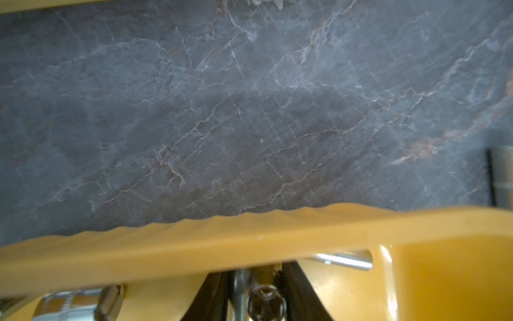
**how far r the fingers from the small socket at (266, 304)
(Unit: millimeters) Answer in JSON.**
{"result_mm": 24}

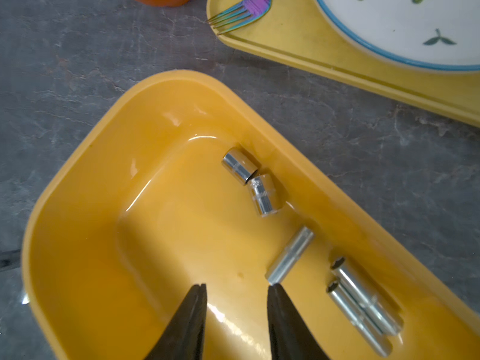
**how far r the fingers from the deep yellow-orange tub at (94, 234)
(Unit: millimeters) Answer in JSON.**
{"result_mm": 130}

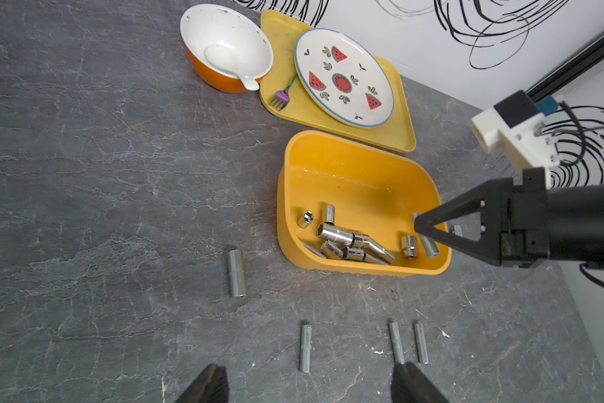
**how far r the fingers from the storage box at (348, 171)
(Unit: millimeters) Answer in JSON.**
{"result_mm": 342}

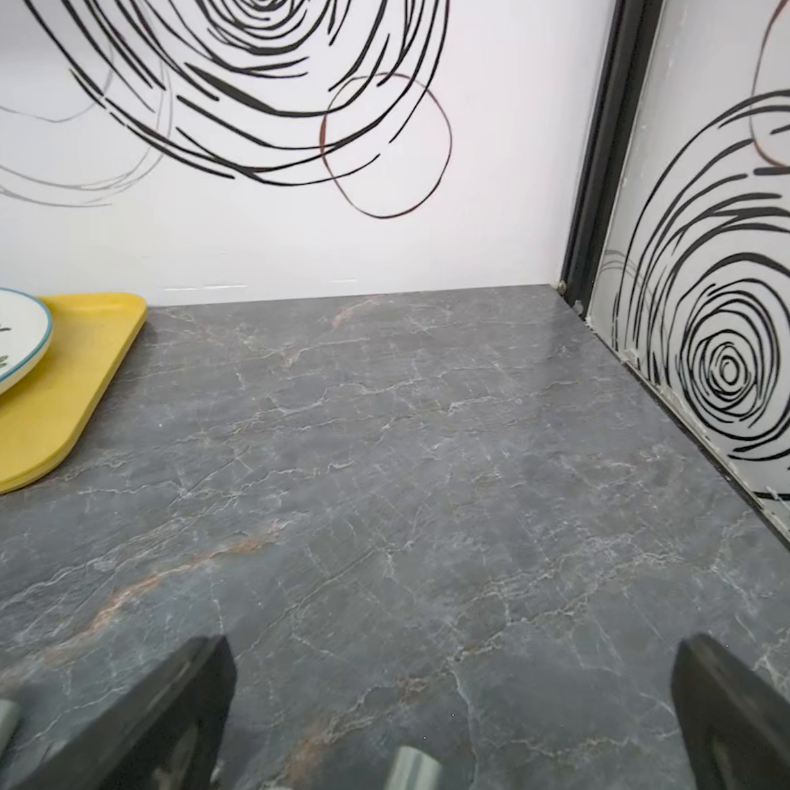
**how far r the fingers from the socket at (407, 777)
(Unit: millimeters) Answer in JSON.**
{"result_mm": 92}

